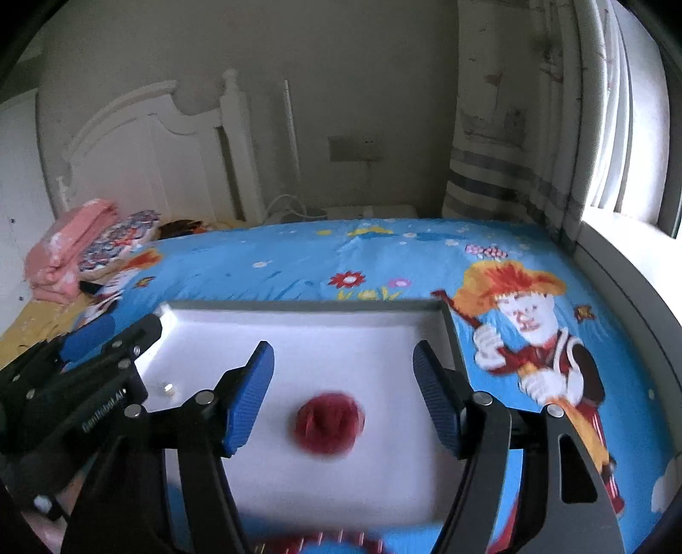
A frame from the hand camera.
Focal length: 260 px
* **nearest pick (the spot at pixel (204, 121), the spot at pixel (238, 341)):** the spot at pixel (238, 341)
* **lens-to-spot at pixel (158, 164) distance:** 0.81 meters
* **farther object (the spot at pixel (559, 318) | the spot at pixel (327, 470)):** the spot at pixel (559, 318)
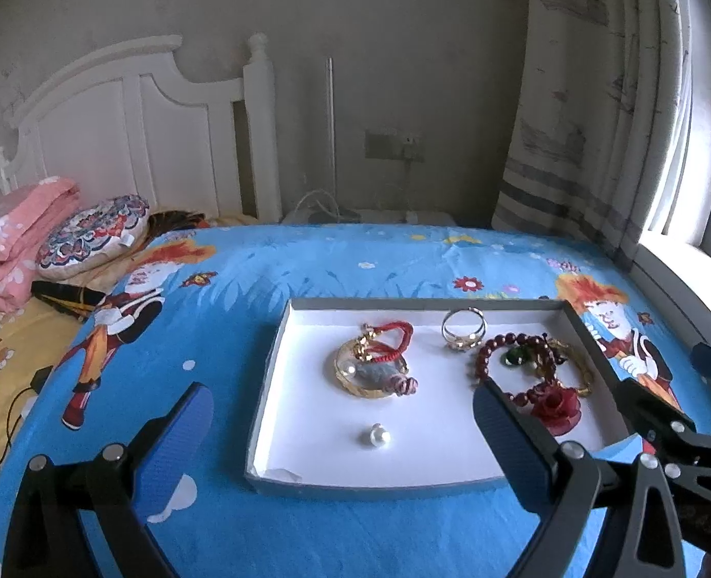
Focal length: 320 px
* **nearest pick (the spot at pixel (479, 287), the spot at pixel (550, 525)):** the spot at pixel (550, 525)
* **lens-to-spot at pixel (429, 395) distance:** 0.24 meters
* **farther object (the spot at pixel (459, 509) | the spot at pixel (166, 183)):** the spot at pixel (166, 183)
